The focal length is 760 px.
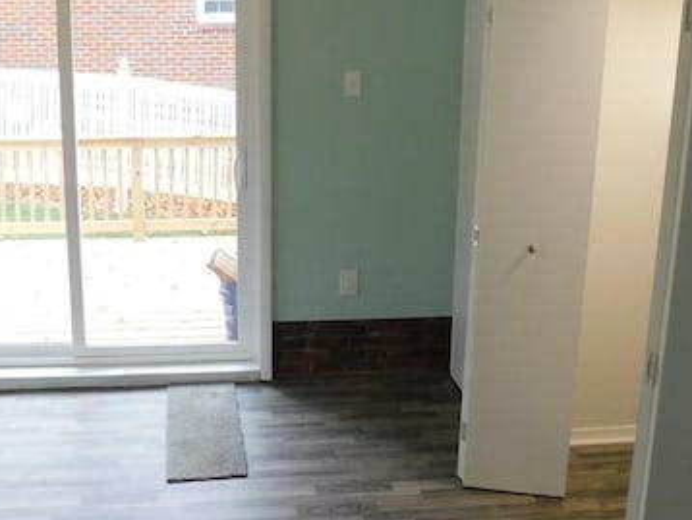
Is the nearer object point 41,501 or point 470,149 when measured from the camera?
point 41,501

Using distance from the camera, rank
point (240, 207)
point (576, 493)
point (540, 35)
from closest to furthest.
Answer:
point (540, 35) < point (576, 493) < point (240, 207)

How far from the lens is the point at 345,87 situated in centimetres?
345

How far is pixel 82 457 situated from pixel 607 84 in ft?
8.31

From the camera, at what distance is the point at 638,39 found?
116 inches

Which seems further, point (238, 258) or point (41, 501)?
point (238, 258)

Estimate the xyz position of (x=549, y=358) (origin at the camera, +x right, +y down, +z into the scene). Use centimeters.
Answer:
(72, 34, 289)

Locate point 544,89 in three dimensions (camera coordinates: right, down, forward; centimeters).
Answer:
(66, -58, 261)

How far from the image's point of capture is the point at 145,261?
146 inches

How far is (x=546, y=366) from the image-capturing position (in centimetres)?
290

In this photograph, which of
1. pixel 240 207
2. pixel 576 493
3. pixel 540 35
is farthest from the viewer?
pixel 240 207

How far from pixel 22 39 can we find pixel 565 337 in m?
2.59

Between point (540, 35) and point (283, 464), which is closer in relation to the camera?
point (540, 35)

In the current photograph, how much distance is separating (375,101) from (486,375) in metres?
1.35

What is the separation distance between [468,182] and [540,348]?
3.30 ft

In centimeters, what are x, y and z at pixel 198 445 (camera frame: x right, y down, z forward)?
(-62, 76, 317)

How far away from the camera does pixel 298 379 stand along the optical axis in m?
3.80

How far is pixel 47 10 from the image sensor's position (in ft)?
10.5

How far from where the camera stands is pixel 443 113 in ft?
11.8

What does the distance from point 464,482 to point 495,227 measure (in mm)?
984

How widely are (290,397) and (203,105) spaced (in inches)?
56.2

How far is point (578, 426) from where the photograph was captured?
341cm

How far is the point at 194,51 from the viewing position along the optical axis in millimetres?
3372
